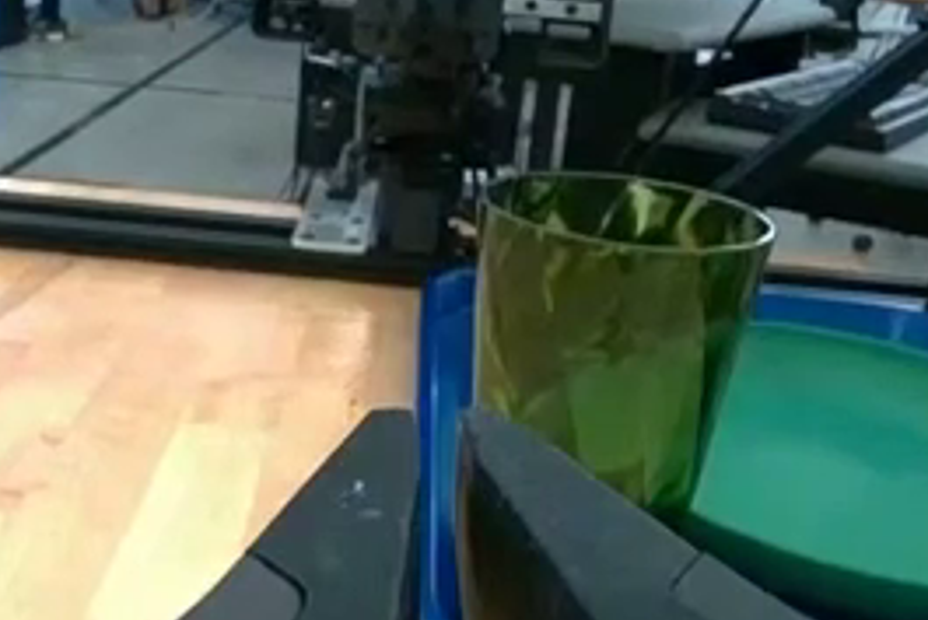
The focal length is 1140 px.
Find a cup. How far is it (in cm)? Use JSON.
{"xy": [621, 257], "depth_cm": 31.5}
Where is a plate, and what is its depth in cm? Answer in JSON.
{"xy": [919, 499], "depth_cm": 50.4}
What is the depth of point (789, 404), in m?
0.58
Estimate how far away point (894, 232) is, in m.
0.90
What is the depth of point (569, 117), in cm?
109.0
